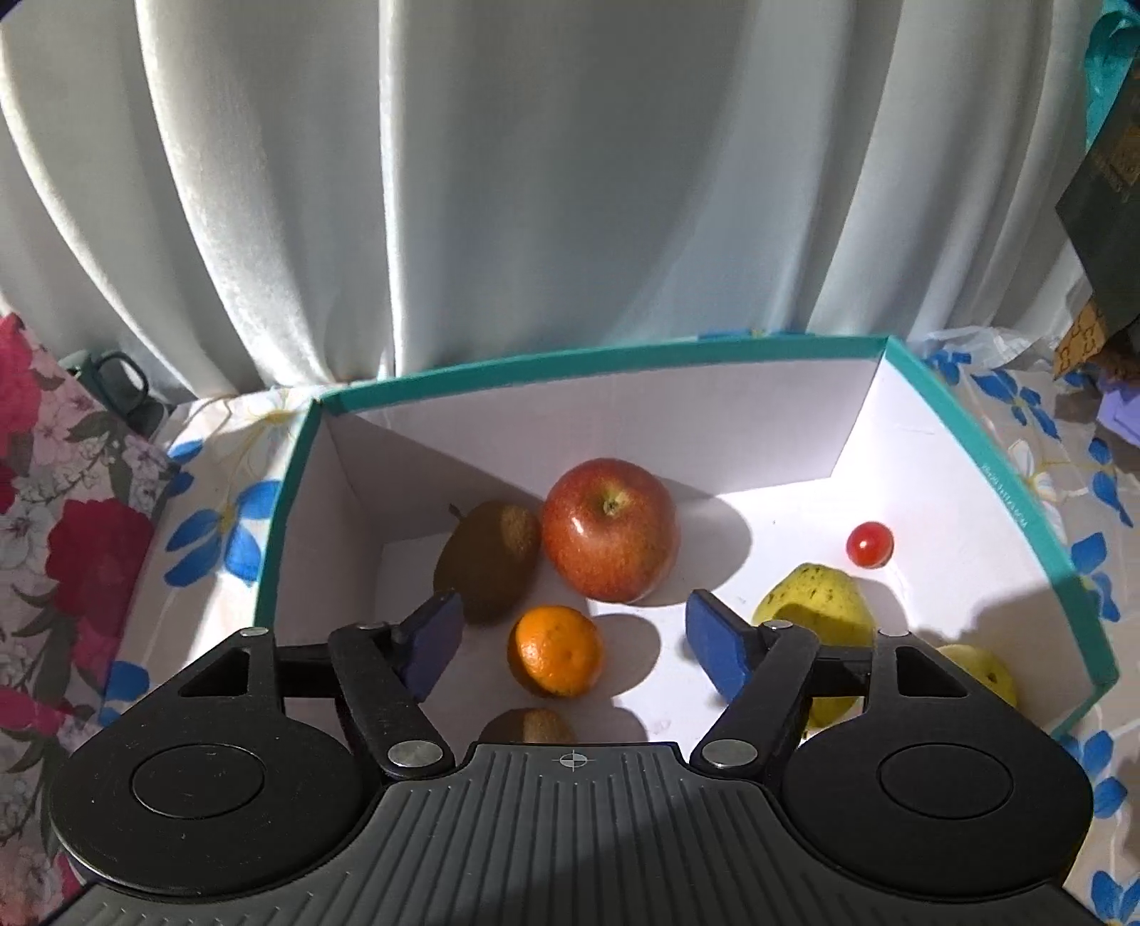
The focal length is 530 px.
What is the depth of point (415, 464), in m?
0.249
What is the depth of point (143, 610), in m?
0.248
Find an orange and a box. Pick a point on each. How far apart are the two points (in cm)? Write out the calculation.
Orange: at (554, 650), depth ≈ 20.6 cm
Box: at (998, 492), depth ≈ 17.5 cm
Offset across the image ≈ 20.1 cm
Depth offset = 20.6 - 17.5 = 3.1 cm
Distance = sqrt(offset across the image^2 + depth offset^2) = sqrt(20.1^2 + 3.1^2) = 20.3 cm
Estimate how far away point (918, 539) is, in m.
0.236
